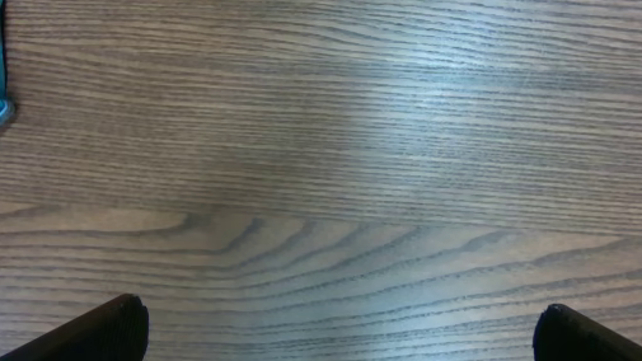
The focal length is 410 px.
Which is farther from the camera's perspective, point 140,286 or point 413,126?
point 140,286

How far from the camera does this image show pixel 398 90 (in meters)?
0.23

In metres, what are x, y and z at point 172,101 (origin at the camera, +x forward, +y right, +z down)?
(0.236, -0.083, -0.045)

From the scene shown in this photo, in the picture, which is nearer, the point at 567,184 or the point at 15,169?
the point at 567,184

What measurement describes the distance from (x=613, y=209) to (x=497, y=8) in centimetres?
13.2

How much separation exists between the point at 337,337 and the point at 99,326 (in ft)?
0.62

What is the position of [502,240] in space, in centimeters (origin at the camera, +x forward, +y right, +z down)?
(23.3, 10.5, 3.5)

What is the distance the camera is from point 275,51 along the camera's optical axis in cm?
22.8

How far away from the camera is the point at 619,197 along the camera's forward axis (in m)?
0.23

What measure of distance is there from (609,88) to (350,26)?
0.483 ft

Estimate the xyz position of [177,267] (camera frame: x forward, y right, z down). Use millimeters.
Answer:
(250, -85, 52)

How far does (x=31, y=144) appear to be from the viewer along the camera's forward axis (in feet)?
0.81

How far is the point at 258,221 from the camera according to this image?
0.24 metres

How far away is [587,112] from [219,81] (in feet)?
0.68

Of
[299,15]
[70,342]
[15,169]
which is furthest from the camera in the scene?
[15,169]

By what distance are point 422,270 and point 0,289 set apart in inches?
10.04

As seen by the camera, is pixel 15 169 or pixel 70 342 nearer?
pixel 70 342

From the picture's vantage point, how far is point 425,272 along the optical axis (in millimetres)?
239

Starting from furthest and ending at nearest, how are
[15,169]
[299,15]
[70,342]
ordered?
1. [15,169]
2. [299,15]
3. [70,342]

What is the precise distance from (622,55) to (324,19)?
0.537 feet

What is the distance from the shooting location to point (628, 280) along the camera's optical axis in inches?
9.09

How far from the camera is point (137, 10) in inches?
9.06

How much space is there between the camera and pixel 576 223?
0.750 ft
